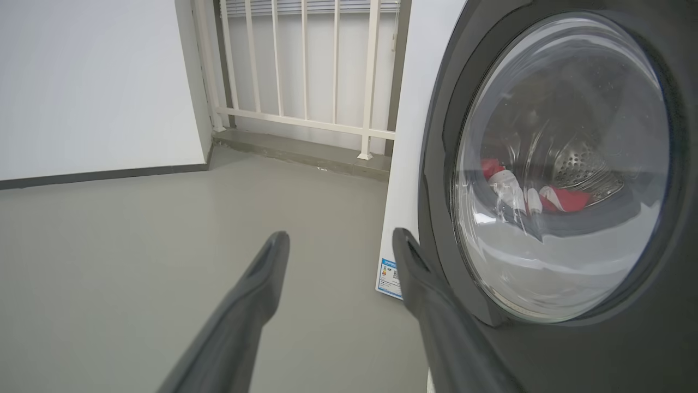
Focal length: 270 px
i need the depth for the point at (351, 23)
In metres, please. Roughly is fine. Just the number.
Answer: 1.02
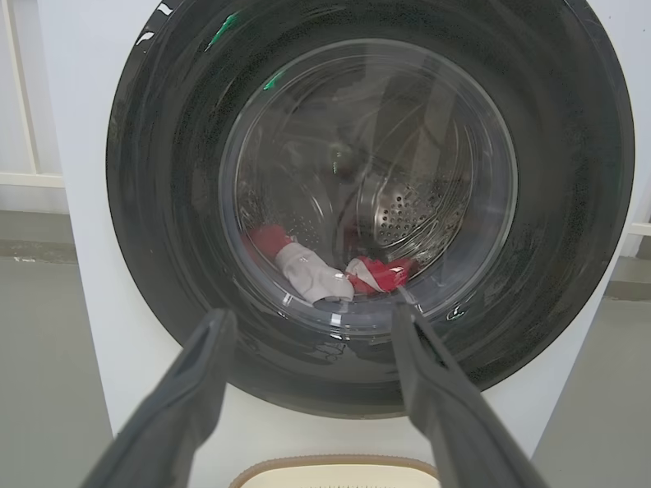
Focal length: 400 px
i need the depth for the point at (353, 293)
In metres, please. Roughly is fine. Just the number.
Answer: 0.49
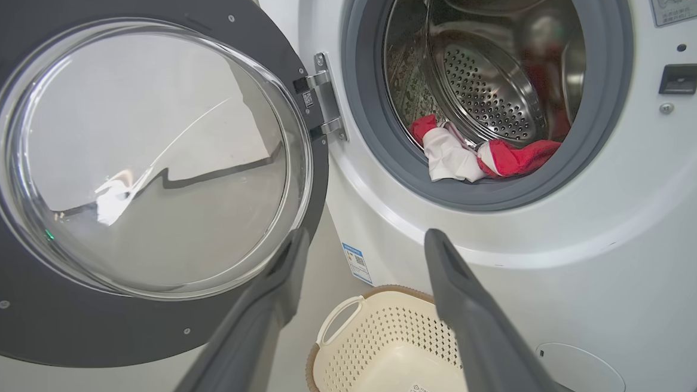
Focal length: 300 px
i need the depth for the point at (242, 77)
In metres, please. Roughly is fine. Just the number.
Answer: 0.36
